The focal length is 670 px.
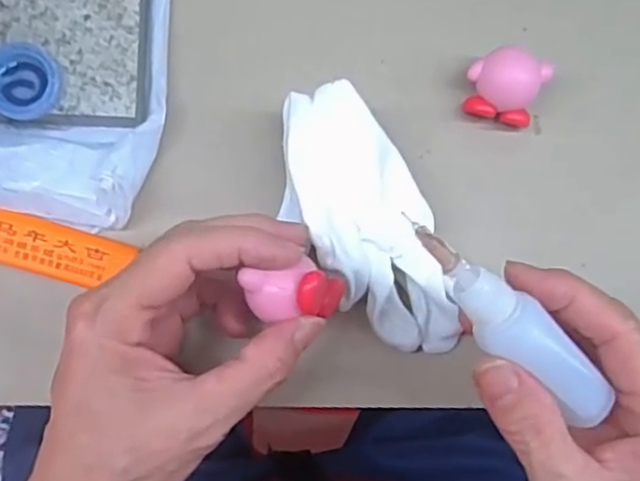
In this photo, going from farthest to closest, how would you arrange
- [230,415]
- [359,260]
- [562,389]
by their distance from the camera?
1. [359,260]
2. [230,415]
3. [562,389]

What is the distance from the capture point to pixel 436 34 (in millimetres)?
327

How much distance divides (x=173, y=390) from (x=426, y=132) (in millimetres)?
168

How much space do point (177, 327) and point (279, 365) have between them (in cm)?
5.9

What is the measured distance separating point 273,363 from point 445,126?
5.82 inches

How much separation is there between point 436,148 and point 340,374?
11.6cm

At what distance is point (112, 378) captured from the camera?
0.756ft

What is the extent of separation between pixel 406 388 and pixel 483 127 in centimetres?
13.0

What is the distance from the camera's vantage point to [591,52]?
32.5 centimetres

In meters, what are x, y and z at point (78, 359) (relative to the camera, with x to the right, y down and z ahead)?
(-0.081, 0.040, 0.230)

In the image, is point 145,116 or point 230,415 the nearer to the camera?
point 230,415

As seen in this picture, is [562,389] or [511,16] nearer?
[562,389]

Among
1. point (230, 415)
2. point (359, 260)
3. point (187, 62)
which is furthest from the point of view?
point (187, 62)

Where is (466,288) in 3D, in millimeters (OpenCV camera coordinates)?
(46, 15, 209)

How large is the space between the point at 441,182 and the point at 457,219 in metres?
0.019

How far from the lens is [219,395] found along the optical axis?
238mm

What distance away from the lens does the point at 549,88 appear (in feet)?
1.055

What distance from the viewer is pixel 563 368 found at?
211 mm

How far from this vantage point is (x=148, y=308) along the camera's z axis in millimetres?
233

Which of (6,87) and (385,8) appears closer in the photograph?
(6,87)

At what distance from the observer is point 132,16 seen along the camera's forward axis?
0.304 m

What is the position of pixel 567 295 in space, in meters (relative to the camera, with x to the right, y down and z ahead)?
(0.081, 0.018, 0.214)

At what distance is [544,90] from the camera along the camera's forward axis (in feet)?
1.055
